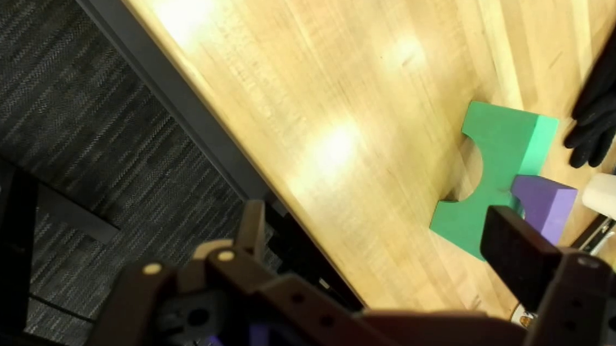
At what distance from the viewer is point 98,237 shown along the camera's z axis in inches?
48.42

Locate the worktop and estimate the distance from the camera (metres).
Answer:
[290,59], 0.310 metres

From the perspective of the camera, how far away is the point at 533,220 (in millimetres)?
370

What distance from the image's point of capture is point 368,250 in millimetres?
422

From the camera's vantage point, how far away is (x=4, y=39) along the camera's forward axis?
1020 millimetres

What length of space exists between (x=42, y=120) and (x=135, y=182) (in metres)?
0.315

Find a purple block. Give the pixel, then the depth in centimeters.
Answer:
[545, 201], 36.2 centimeters

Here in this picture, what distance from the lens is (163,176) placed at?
1.345 m

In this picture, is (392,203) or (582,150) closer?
(392,203)

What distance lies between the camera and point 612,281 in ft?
0.367

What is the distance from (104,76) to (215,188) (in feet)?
1.710

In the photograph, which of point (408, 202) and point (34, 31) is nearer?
point (408, 202)

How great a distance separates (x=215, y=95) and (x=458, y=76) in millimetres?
257

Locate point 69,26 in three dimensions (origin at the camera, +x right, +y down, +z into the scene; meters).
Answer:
(-0.647, -0.399, 1.083)

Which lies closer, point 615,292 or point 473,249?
point 615,292

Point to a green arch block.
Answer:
[492,146]

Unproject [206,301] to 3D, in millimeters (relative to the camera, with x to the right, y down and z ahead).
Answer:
(-28, 36, 110)

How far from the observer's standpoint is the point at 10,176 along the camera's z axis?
3.357 feet

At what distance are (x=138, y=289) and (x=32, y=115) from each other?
1249 millimetres

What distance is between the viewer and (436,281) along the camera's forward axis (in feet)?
1.657
